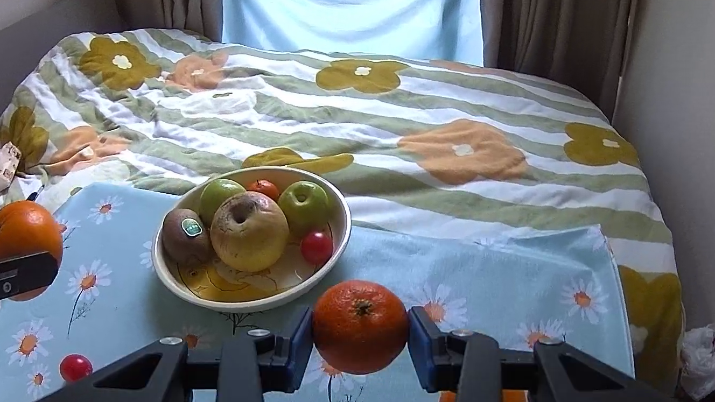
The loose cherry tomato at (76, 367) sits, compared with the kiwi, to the left in the photo.
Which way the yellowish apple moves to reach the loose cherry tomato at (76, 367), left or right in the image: left.
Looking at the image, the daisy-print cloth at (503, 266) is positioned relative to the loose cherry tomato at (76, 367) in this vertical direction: up.
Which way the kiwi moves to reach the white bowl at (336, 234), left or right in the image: right.
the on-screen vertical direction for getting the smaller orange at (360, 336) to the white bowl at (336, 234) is up
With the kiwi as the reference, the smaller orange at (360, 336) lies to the right in the picture.
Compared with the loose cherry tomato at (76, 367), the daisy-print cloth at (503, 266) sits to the right in the photo.
